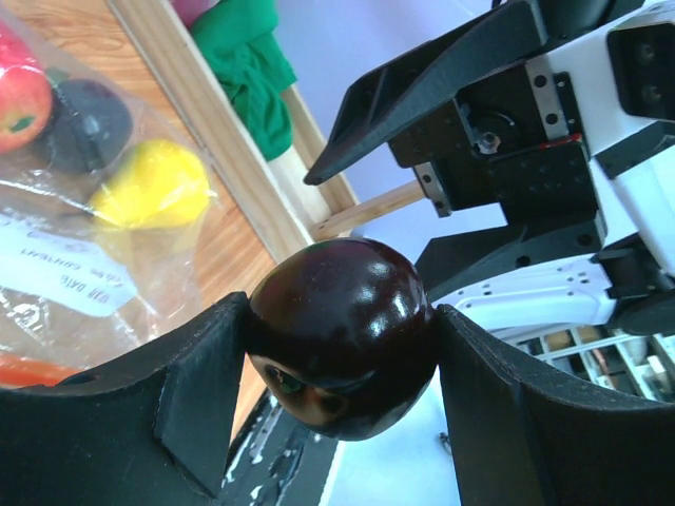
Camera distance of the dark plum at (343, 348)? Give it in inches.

4.2 inches

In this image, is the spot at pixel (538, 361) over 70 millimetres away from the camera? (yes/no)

yes

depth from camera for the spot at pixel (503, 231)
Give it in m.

0.236 metres

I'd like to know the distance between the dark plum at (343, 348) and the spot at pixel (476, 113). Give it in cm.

17.0 centimetres

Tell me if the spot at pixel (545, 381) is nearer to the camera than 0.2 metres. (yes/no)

yes

